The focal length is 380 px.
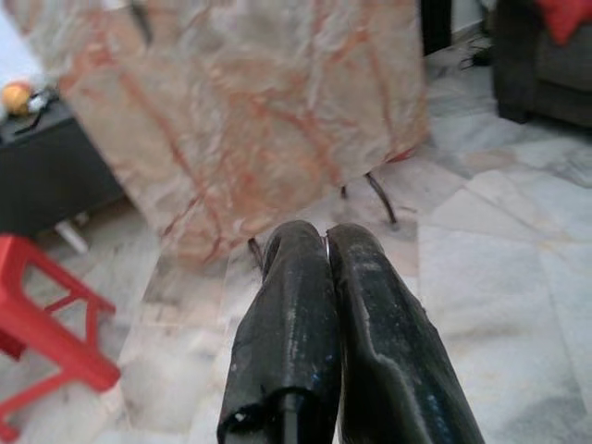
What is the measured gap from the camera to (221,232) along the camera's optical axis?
979 mm

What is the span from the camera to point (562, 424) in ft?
2.389

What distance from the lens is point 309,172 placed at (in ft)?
3.337

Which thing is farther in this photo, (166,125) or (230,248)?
(230,248)

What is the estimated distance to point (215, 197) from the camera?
0.929m

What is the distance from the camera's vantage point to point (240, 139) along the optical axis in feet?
2.932

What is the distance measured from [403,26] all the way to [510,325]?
0.786 m

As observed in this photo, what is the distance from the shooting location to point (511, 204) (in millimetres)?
1149

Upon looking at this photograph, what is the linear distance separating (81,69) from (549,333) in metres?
1.138

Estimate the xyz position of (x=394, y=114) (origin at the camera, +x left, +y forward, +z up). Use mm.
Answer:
(-284, 1056, 294)

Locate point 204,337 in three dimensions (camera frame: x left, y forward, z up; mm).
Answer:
(264, 1104, -353)

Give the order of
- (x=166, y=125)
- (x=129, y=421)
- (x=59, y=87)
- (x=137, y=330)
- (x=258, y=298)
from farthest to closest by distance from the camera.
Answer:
(x=137, y=330), (x=129, y=421), (x=166, y=125), (x=59, y=87), (x=258, y=298)

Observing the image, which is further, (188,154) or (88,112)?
(188,154)

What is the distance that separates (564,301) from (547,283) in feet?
0.186

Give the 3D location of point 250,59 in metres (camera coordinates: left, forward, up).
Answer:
(0.097, 0.828, 0.352)

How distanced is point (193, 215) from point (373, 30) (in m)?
0.639

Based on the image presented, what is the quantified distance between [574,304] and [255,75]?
923mm

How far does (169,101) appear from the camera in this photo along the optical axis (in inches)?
31.25

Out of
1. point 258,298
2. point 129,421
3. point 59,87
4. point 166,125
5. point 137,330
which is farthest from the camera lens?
point 137,330

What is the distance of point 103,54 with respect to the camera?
0.708 metres

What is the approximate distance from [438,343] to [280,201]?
0.958 metres

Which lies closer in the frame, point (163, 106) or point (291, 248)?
point (291, 248)

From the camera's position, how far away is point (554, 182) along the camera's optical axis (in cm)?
116.5
